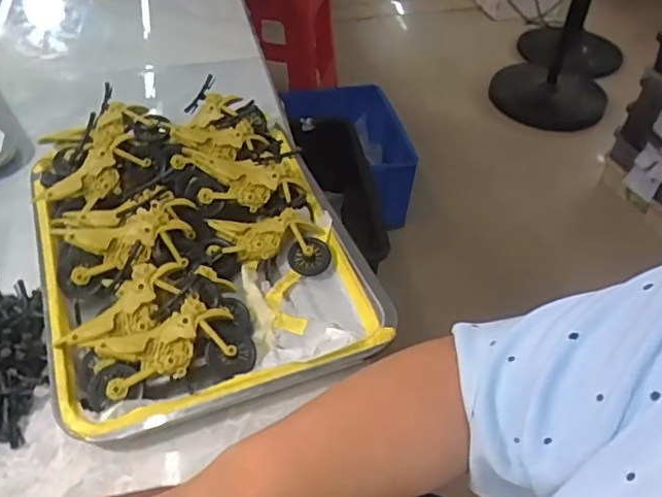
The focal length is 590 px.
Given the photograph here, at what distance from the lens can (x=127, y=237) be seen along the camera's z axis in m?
0.486

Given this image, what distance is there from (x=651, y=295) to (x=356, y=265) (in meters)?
0.269

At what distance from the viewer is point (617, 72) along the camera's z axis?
2397 millimetres

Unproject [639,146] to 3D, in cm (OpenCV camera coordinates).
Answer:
(91.5, -30.1, 177.7)

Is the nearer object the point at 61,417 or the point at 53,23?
the point at 61,417

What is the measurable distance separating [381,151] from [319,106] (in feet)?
0.739

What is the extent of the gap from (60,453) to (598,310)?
1.176ft

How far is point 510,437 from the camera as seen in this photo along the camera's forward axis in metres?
0.358

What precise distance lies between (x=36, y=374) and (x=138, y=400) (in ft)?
0.298

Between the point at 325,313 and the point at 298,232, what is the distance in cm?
8.0

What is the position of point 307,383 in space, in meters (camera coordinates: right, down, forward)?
(-0.018, 0.100, 0.441)

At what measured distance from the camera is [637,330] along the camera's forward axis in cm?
28.3

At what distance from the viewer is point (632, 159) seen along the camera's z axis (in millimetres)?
1824

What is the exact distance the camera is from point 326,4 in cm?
197.2

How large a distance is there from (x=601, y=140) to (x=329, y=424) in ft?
6.972

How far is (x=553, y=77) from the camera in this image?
2.312 meters

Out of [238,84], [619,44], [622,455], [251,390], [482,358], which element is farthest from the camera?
[619,44]

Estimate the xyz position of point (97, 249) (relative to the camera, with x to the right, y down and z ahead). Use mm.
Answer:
(-192, 0, 484)

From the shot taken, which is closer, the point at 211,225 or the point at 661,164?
the point at 211,225

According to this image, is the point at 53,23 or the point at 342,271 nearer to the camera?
the point at 342,271

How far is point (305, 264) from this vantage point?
52.9cm

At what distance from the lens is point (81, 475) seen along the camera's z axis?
397 millimetres

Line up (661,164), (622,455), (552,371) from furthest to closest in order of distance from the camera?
(661,164) > (552,371) > (622,455)
